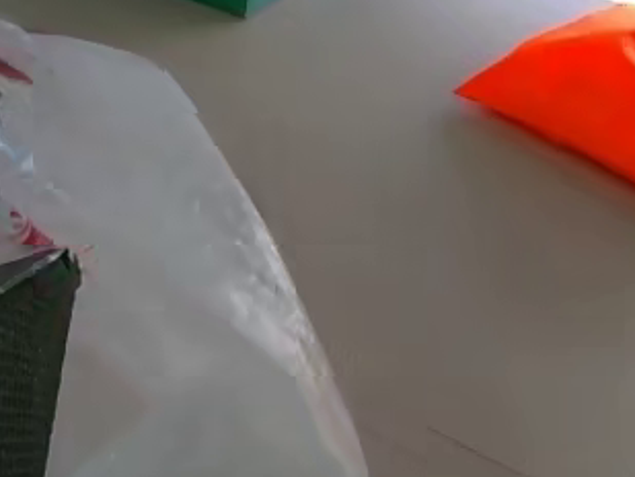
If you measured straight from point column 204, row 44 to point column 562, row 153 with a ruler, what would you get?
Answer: 181 millimeters
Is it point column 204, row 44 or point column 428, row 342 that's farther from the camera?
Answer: point column 204, row 44
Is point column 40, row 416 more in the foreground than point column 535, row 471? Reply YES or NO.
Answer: YES
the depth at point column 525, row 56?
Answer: 354 millimeters
